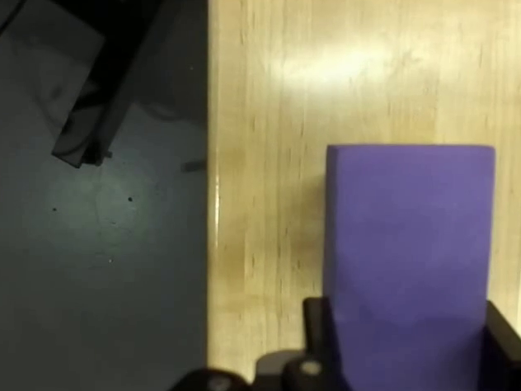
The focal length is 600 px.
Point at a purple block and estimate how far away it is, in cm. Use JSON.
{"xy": [412, 242], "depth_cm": 14.8}
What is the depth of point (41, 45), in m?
1.278
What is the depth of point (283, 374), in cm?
12.5
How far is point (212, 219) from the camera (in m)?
0.347
